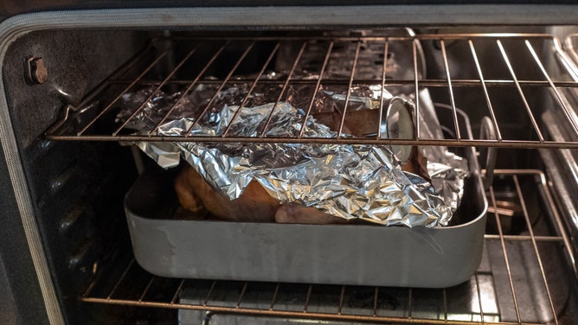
Operator: How much does the roasting pan at column 306, row 240 measure along its longest side in inches? Format: JSON
Robot: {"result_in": 15.8}
Operator: How much does the aluminum foil at column 297, row 163 measure along its longest side in inches? Format: JSON
Robot: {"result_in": 15.3}
Operator: Say how far the aluminum foil at column 297, row 163 is from the roasting pan at column 306, row 240. Measure in inches. Format: JSON
Robot: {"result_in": 3.5}
